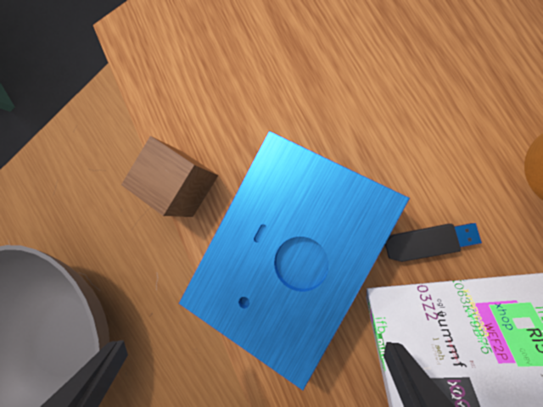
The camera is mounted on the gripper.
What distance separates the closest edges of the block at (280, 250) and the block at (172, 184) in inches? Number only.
1.2
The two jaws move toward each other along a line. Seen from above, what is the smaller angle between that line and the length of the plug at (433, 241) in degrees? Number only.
12
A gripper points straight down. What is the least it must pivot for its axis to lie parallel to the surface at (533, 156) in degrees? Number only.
5
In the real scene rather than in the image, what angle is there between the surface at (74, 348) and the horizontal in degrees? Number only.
0
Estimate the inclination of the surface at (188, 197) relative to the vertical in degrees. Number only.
0
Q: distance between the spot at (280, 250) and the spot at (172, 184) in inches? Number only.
3.0
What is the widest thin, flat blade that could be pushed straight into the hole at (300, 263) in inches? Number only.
1.2
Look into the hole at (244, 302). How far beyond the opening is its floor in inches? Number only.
0.2
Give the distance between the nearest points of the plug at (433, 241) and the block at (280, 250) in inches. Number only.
0.2
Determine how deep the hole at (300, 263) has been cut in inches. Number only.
0.3
